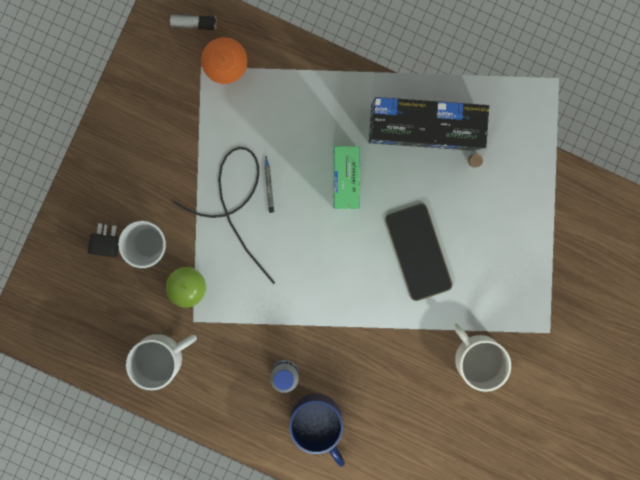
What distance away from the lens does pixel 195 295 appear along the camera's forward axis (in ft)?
9.24

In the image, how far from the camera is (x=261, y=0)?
11.490 feet

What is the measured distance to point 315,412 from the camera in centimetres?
287.1

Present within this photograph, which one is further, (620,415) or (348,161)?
(620,415)

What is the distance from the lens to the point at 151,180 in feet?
9.40

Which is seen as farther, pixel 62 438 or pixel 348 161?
pixel 62 438

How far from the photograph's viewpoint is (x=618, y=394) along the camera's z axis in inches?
113.17

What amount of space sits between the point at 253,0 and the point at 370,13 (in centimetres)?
22.3

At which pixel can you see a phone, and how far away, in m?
(418, 252), 2.859 m

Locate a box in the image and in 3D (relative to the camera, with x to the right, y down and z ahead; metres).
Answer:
(428, 124), at (0.155, -0.165, 2.650)

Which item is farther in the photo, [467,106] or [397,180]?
[397,180]

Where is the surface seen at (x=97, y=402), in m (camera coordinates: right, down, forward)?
(-0.424, 0.309, 3.524)

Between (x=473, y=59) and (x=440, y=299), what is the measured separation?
777 millimetres

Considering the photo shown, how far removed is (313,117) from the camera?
2.86 metres

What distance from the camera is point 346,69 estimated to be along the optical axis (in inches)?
112.59

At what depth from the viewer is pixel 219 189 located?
2.86 metres

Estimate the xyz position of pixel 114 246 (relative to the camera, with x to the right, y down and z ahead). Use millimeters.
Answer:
(-314, 10, 2828)

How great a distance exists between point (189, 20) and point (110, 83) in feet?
0.52

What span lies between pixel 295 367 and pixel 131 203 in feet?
1.18
